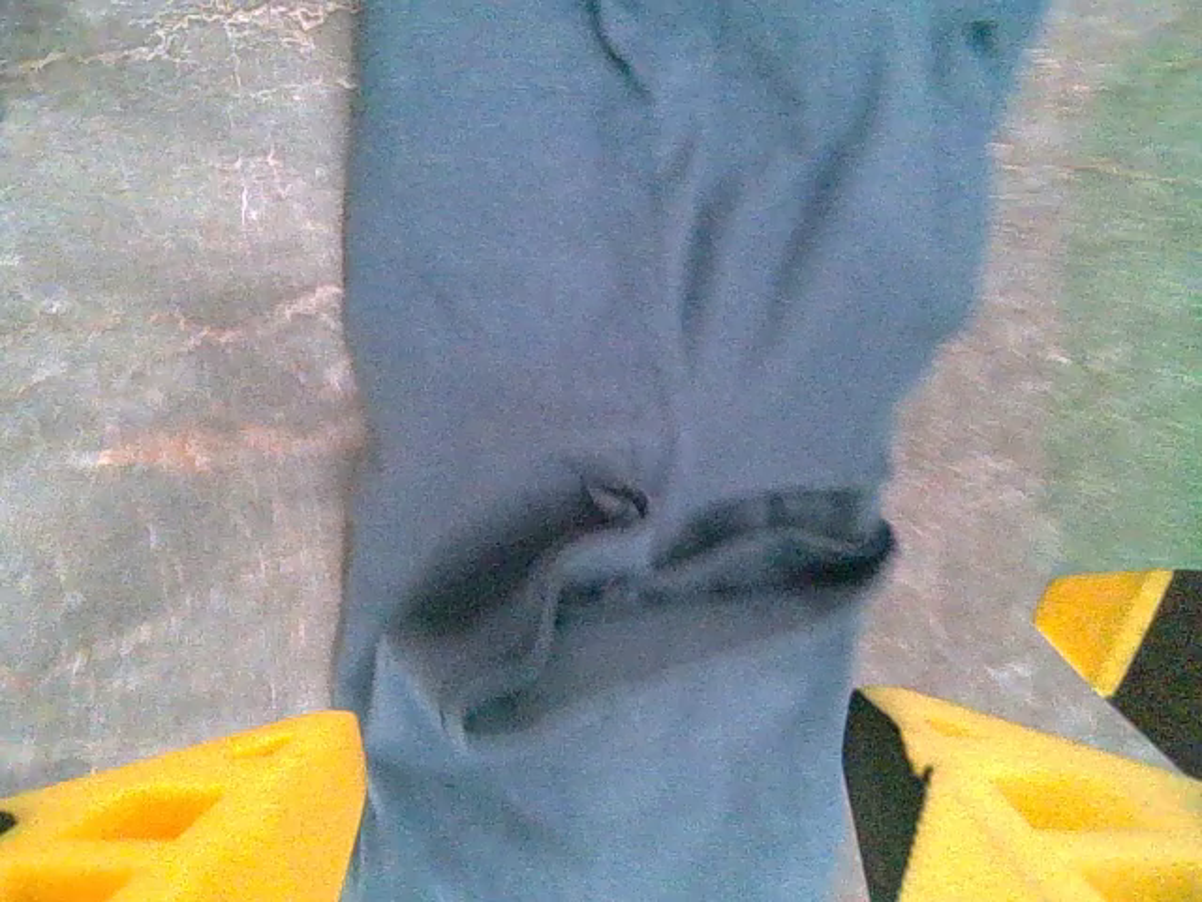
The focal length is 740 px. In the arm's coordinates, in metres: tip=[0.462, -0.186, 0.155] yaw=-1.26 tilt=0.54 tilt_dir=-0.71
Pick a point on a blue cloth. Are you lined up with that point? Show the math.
Blue cloth: at (665, 239)
Going straight down, the gripper lands at: (389, 497)
Error right in the picture ≈ 0.093 m
Error up in the picture ≈ 0.076 m
Picture right, in the arm's axes = (cos(yaw), sin(yaw)) = (cos(-1.26), sin(-1.26)) = (0.306, -0.952)
Picture up, in the arm's axes = (-sin(yaw), cos(yaw)) = (0.952, 0.306)
Move = error right × picture right + error up × picture up = 0.093 × (0.306, -0.952) + 0.076 × (0.952, 0.306) = (0.101, -0.065) m
Target = tip + move = (0.462, -0.186) + (0.101, -0.065) = (0.563, -0.251) m
Length of the move = √(0.101² + (-0.065)²) = 0.120 m
Lined up (within 0.02 m)? 0.120 ≥ 0.02, so no
